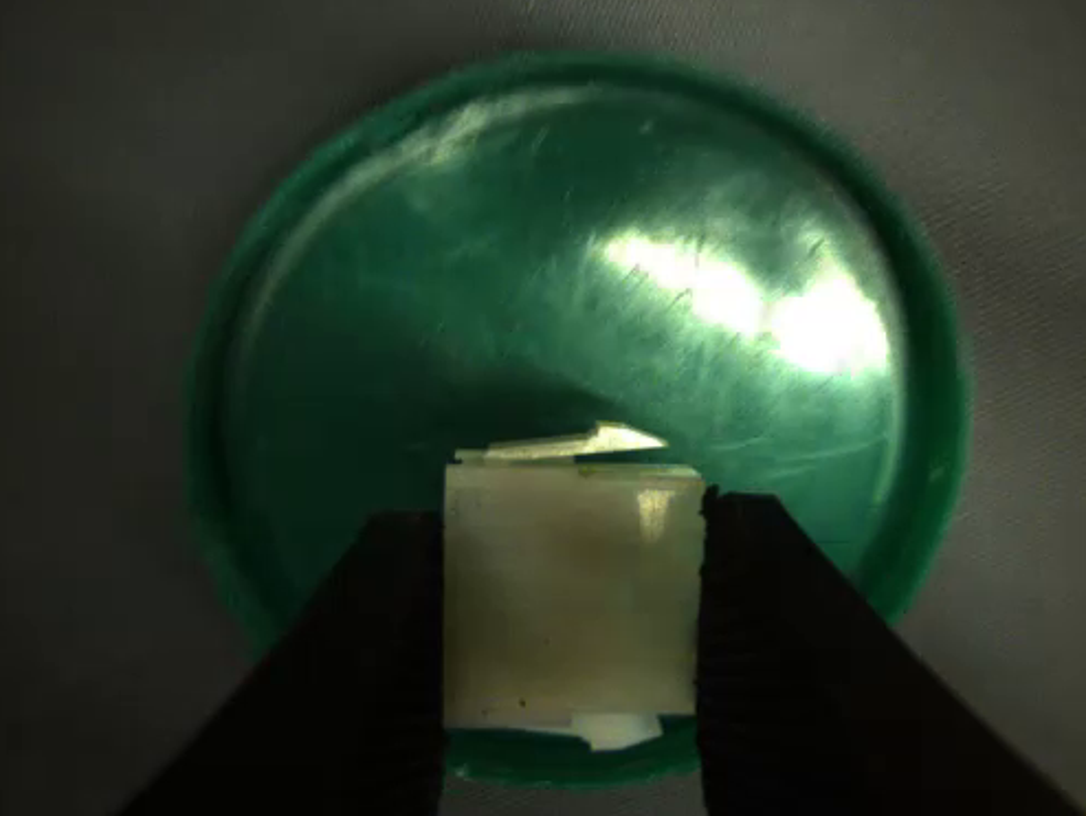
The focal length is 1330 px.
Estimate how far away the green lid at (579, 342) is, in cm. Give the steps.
Actual size ≈ 9.2 cm
Endpoints: (194, 361), (953, 324)
Apparent size = √((953 - 194)² + (361 - 324)²) = 760 px
Depth = focal length × actual size / apparent size = 1330 × 9.2 / 760 = 16.1 cm
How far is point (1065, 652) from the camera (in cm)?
18.2
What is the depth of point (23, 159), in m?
0.15
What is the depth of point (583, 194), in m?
0.16
